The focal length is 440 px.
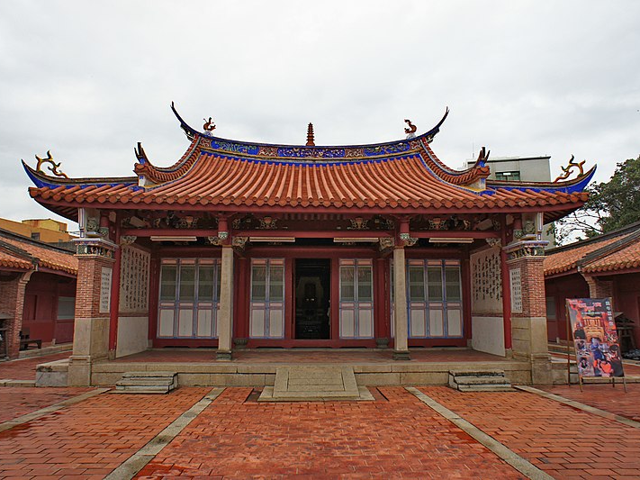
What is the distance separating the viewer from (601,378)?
28.7 feet

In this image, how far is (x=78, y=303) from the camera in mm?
8538

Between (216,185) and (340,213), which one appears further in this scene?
(216,185)

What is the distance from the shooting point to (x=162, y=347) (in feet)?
36.8

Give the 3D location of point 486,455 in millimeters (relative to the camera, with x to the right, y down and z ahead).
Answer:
(1823, 2355, 4775)

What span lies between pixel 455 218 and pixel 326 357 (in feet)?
14.1

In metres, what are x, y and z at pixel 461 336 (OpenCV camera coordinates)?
(3.70, 2.52, 11.43)

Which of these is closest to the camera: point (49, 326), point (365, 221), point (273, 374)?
point (273, 374)

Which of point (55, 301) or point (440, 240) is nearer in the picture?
point (440, 240)

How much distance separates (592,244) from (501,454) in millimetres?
13709

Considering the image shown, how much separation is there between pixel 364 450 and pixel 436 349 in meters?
6.57

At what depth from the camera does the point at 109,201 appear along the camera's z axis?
8190mm

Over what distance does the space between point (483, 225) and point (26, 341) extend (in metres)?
13.0

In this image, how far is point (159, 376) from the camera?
8141 millimetres

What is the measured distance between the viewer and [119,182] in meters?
10.5

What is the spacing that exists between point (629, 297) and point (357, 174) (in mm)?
8506

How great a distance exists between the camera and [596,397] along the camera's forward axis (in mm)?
7576

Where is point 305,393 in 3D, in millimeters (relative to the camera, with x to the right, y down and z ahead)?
(-250, 2664, 7534)

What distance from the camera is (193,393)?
7805 millimetres

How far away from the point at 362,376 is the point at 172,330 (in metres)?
5.45

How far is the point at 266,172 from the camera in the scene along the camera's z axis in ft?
41.0

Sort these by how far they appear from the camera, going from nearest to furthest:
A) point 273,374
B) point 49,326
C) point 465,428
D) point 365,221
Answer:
1. point 465,428
2. point 273,374
3. point 365,221
4. point 49,326

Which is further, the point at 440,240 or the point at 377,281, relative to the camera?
the point at 377,281
